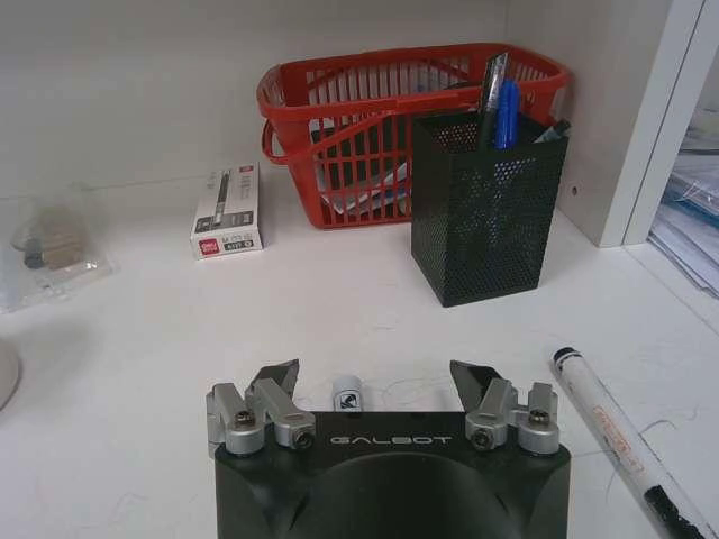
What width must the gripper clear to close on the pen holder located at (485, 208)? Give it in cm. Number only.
10
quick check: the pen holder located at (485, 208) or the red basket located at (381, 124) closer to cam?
pen holder
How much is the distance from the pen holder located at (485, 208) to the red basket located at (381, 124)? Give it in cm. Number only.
11
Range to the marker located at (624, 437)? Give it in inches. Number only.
8
